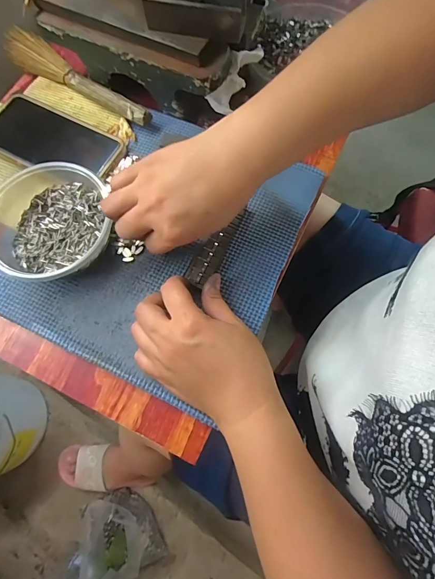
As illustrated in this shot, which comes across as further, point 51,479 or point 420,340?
point 51,479

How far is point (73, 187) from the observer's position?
33.6 centimetres

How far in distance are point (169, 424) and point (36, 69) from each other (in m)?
0.442

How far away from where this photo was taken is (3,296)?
1.108ft

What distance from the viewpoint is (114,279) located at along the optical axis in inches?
13.27

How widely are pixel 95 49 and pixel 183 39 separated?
100 mm

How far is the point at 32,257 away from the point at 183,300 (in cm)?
15.8

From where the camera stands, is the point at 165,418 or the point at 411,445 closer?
the point at 411,445

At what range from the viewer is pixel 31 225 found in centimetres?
33.7

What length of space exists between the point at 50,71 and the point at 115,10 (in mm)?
123

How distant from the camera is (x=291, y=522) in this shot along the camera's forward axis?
242mm

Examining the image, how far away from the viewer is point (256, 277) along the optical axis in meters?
0.332

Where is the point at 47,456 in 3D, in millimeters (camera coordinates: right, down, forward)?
(-449, 441, 941)

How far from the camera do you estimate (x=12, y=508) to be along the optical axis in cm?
89.2

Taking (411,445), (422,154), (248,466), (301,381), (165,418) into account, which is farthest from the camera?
(422,154)

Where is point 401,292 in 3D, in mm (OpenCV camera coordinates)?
(120, 1, 223)

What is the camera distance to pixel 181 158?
25.9cm

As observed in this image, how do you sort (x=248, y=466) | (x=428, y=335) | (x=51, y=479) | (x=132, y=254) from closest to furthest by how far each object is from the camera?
(x=428, y=335)
(x=248, y=466)
(x=132, y=254)
(x=51, y=479)

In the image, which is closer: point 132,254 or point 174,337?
point 174,337

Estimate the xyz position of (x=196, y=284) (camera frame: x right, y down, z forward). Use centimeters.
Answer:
(-2.0, -0.6, 32.0)

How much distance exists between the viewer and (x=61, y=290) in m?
0.337

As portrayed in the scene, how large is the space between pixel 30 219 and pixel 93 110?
0.524 feet

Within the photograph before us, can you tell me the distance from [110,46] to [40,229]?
0.199 metres
